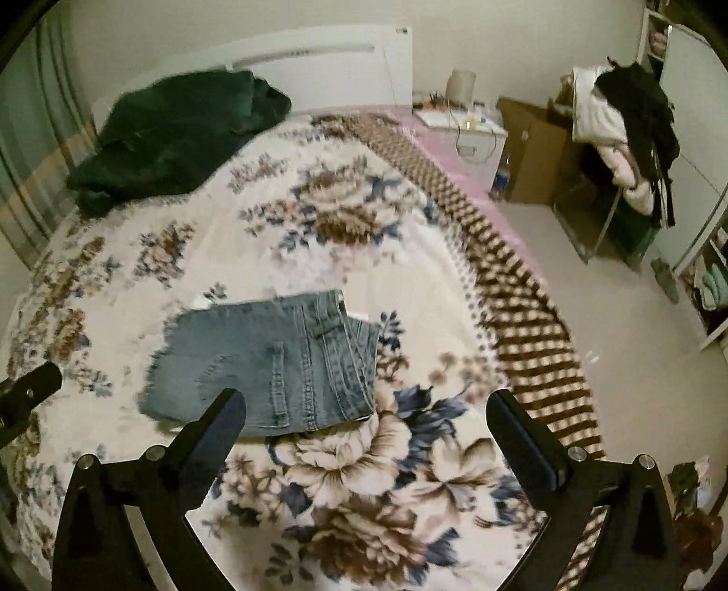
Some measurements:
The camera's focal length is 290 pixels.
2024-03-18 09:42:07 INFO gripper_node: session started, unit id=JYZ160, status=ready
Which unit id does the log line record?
The log line records the unit id JYZ160.
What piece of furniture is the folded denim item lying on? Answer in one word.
Bed
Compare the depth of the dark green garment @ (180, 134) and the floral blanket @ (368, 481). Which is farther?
the dark green garment
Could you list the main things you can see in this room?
Bed, floral blanket, folded denim, dark green cloth, headboard, curtain, nightstand, cardboard box, chair with clothes, shelves
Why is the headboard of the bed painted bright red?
The headboard isn't red; it's white.
